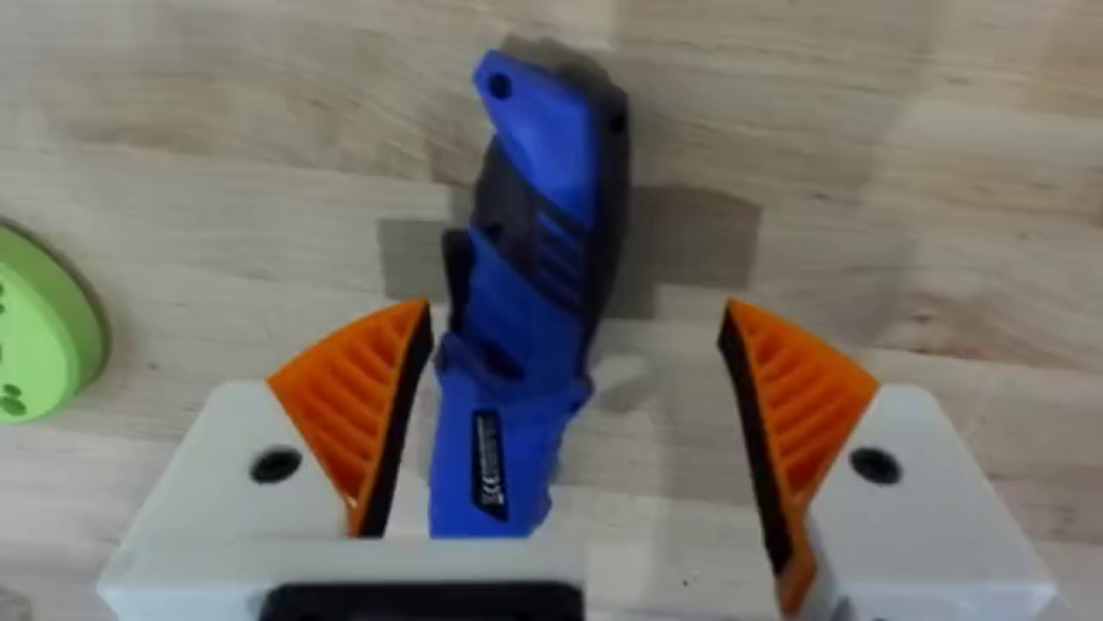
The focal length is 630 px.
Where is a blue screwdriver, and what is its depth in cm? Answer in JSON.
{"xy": [524, 295], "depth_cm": 20.7}
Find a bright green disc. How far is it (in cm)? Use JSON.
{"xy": [35, 337], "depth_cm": 24.9}
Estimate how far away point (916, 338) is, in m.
0.240
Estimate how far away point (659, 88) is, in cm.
20.7
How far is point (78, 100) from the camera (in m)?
0.224
